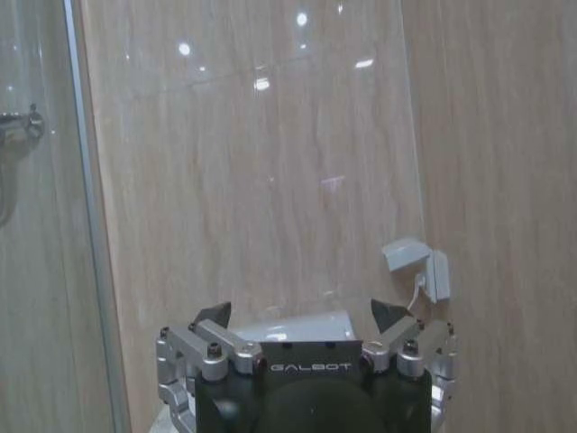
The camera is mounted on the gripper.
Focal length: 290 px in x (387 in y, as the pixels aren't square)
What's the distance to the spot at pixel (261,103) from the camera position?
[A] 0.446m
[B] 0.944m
B
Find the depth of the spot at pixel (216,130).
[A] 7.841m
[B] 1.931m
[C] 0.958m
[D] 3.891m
C
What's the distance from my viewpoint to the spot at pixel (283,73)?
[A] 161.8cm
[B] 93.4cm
B
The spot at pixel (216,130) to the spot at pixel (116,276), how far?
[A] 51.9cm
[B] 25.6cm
A
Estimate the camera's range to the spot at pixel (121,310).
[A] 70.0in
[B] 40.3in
B
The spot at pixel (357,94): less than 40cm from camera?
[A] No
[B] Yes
A
